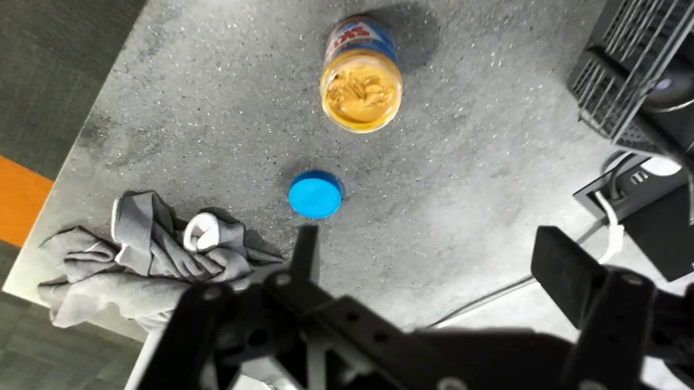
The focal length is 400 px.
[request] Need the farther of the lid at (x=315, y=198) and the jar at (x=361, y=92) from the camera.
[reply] The lid is farther.
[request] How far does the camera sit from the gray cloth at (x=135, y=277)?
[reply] The depth is 57.7 centimeters.
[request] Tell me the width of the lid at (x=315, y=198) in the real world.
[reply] Around 7.6 centimeters, I'd say.
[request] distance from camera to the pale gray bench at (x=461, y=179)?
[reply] It's 55.3 centimeters away.
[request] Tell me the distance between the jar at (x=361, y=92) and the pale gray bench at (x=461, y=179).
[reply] ~25.6 centimeters
